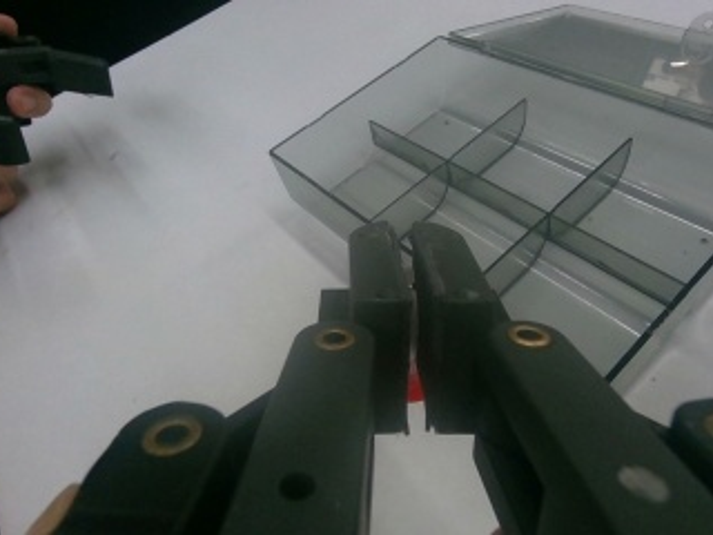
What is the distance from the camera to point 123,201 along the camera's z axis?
0.32 m

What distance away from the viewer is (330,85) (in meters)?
0.35

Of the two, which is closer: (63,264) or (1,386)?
(1,386)

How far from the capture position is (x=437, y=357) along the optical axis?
80 millimetres

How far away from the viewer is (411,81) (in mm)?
274

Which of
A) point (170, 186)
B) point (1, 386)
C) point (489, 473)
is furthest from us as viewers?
point (170, 186)

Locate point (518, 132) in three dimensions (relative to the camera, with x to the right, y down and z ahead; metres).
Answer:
(0.088, -0.073, 0.261)

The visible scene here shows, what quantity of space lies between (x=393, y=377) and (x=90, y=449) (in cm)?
19.1

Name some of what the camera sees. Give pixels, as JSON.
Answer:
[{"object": "box", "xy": [330, 186]}]

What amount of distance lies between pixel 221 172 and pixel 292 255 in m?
0.10

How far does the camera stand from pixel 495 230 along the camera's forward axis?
9.13 inches

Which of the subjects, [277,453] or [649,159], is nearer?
[277,453]

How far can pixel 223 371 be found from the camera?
0.22 metres

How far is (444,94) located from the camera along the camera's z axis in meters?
0.30

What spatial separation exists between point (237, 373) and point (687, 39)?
322 mm

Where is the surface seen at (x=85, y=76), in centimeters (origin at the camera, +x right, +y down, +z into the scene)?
(-17.7, -12.5, 32.0)

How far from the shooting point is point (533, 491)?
61mm

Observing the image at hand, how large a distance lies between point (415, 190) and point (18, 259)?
0.26m
